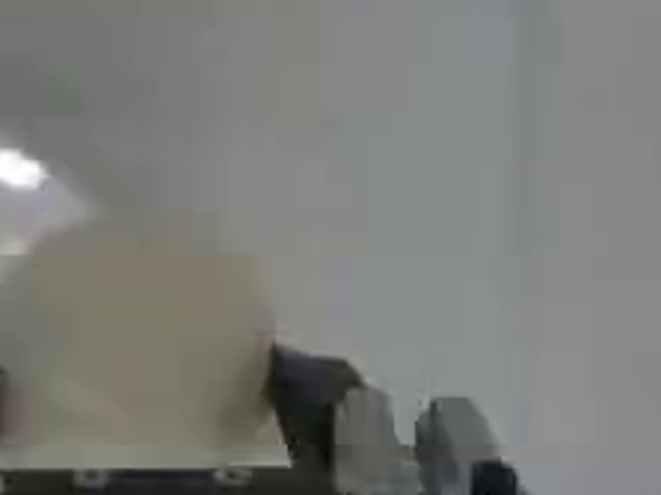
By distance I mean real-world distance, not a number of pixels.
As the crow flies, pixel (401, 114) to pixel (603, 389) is 5 in.
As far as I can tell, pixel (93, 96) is 13 in from the camera.
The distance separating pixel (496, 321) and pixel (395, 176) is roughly 3 in.
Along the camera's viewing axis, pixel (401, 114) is 16 in out.
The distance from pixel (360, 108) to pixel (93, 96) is 4 in.
